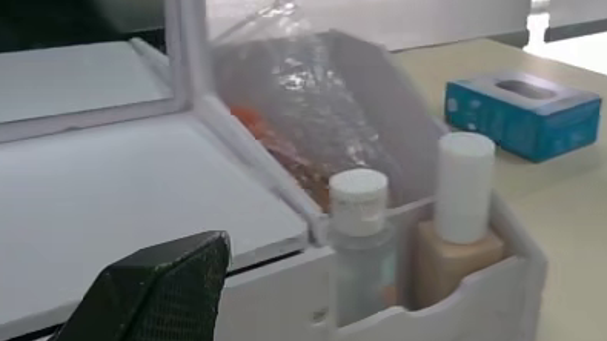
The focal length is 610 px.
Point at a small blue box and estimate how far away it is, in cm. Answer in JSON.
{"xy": [523, 112], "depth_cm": 52.3}
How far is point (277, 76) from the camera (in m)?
0.353
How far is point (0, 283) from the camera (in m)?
0.172
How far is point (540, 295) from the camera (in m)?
0.285
